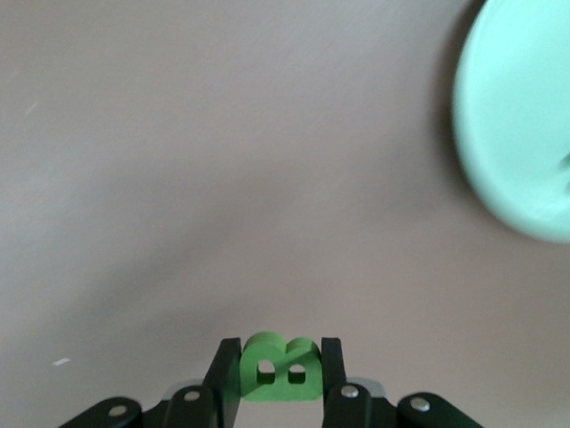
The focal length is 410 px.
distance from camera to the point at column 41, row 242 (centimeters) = 28
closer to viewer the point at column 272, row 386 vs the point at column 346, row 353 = point at column 272, row 386
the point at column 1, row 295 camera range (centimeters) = 28
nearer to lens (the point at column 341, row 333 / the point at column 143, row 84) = point at column 143, row 84
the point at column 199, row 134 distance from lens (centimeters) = 26
